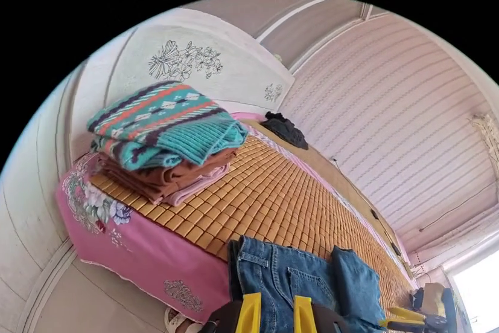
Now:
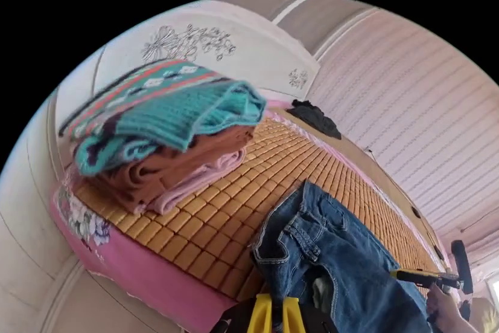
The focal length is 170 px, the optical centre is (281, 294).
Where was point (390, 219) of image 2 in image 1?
[346, 218]
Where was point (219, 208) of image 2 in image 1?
[213, 205]
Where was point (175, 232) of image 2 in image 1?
[185, 218]
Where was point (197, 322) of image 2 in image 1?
[198, 282]
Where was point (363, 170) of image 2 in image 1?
[325, 178]
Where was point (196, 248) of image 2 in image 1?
[200, 230]
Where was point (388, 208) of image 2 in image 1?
[346, 210]
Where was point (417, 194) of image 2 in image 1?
[378, 197]
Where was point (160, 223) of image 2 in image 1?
[173, 212]
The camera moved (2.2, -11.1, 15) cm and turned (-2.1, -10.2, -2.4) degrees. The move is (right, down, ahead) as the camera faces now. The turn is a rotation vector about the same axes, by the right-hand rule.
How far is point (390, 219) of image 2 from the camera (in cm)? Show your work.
Same point in image 1: (346, 218)
Lens distortion: too large to triangulate
Estimated depth ≈ 88.2 cm
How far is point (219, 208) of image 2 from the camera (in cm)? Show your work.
Same point in image 1: (213, 205)
Lens distortion: too large to triangulate
Estimated depth ≈ 34.8 cm
